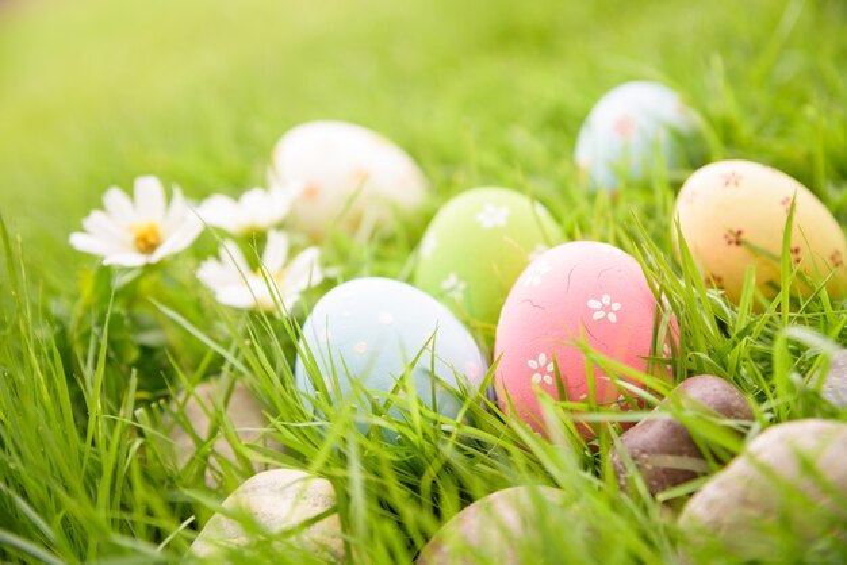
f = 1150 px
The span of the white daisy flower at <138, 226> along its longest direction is 3.7 centimeters.
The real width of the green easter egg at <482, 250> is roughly 3.9 centimeters.
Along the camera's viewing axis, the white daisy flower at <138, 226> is 33.5 centimeters out.
